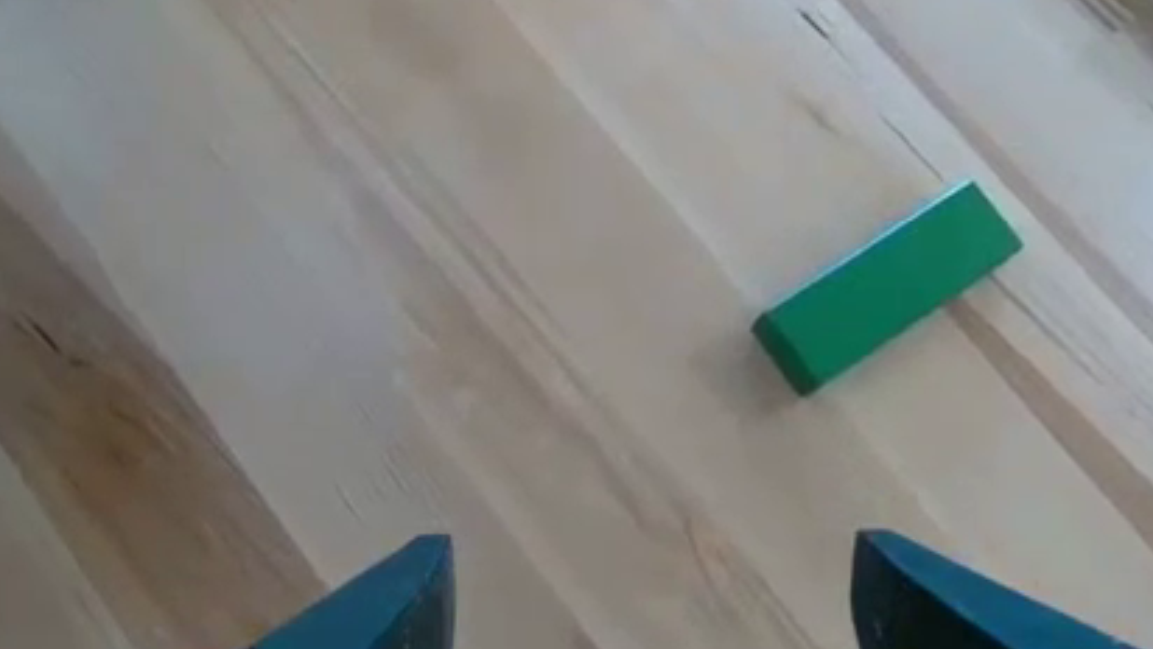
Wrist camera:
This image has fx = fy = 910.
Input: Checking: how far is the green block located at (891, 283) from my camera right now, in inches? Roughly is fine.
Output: 10 inches
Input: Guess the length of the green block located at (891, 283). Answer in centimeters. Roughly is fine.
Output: 8 centimeters
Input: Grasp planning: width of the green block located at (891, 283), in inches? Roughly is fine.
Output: 1 inch
